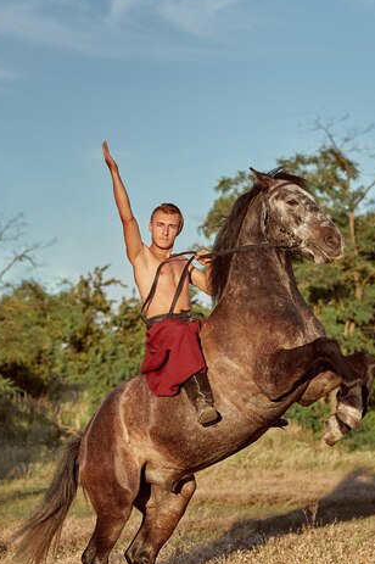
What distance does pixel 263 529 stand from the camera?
1250 cm

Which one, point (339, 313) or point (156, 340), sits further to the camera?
point (339, 313)

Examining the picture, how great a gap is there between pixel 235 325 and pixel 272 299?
326 mm

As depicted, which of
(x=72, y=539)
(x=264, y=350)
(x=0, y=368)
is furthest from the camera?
(x=0, y=368)

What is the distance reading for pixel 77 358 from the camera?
87.8ft

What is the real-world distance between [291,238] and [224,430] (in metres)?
1.47

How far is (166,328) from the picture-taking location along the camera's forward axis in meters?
6.56

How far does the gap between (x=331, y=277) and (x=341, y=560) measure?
594 inches

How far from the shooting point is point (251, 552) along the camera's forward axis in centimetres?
889

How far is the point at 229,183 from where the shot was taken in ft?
79.7

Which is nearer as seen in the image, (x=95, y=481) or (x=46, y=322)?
(x=95, y=481)

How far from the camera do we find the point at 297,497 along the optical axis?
620 inches

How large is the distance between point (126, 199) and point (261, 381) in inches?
74.2

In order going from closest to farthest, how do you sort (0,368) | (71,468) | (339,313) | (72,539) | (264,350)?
1. (264,350)
2. (71,468)
3. (72,539)
4. (339,313)
5. (0,368)

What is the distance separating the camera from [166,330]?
21.5 ft

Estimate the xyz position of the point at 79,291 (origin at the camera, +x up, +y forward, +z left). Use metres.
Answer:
(-0.30, 27.12, 3.31)

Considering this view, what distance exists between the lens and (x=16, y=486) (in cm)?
1852

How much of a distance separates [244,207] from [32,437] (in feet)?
67.9

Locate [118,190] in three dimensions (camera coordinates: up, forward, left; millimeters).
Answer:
(712, 6919, 537)

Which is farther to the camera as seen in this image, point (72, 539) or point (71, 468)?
point (72, 539)

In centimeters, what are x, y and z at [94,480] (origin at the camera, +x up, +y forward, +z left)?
(-160, 708, 75)

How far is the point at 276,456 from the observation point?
20567mm

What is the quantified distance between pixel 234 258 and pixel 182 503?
2.12 metres
